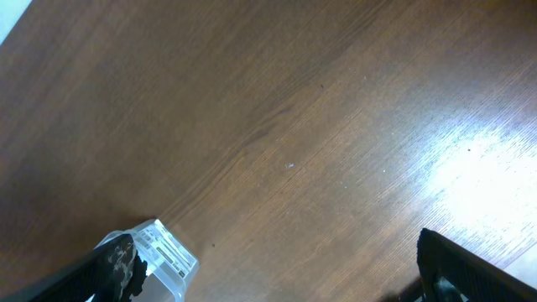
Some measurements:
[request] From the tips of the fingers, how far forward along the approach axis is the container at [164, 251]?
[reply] ~21.7 centimetres
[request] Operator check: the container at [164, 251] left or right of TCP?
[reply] Left
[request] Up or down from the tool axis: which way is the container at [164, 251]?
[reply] Down
